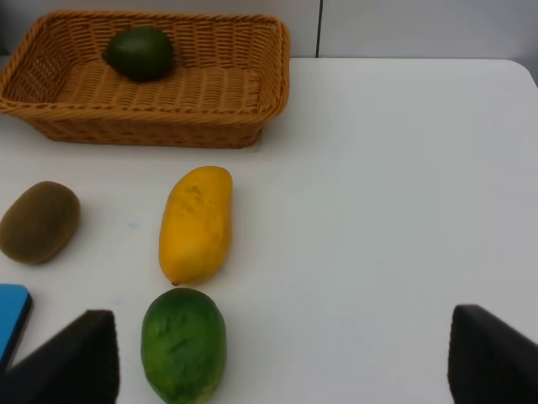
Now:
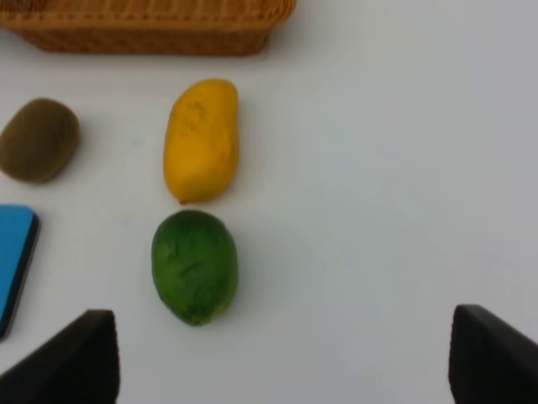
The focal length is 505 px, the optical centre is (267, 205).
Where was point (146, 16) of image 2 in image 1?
[151, 109]
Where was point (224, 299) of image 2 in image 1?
[212, 379]
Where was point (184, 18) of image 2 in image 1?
[185, 113]
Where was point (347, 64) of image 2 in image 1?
[336, 156]
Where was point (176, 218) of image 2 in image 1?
[168, 295]
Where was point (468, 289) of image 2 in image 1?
hidden
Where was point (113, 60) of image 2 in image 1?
[117, 149]
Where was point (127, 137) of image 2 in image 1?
[125, 220]
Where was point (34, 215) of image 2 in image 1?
[28, 295]
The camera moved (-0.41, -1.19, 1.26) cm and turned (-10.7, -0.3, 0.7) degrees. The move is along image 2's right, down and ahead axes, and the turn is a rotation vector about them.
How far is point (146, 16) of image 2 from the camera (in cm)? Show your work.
Same point in image 1: (151, 109)
Lens distortion: small
With the camera's turn undone = (151, 109) rotated by (10.7, 0.3, -0.7) degrees = (146, 8)
Disparity in y = 8 − 16 = -8 px, too small to triangulate
Depth ≈ 42.4 cm
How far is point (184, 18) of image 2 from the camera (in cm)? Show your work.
Same point in image 1: (185, 113)
Lens distortion: small
With the camera's turn undone = (185, 113) rotated by (10.7, 0.3, -0.7) degrees = (182, 12)
Disparity in y = 12 − 18 = -6 px, too small to triangulate
Depth ≈ 42.3 cm
